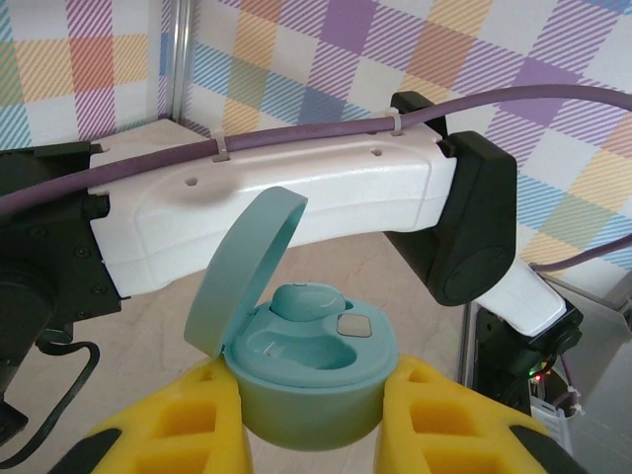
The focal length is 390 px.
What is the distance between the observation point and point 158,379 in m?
0.383

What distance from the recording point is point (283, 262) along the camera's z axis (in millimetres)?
579

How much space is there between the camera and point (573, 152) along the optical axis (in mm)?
660

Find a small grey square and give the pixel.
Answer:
[351,327]

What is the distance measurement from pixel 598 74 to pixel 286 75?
1.772 ft

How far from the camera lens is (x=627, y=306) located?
71.4cm

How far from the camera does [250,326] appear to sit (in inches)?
3.59

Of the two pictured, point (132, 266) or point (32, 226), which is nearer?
point (32, 226)

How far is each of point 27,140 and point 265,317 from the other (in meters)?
0.707

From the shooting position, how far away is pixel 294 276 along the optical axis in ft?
1.846

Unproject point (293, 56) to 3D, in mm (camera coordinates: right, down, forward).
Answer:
(-33, -361, 768)

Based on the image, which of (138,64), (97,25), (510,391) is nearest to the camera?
(510,391)

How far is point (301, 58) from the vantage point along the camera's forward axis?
2.506 feet

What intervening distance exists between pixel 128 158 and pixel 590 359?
694 millimetres

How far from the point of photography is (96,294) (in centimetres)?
17.2

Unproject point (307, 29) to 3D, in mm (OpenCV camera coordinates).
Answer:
(-5, -399, 735)

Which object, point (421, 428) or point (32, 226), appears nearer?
point (421, 428)

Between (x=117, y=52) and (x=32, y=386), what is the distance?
0.606 m
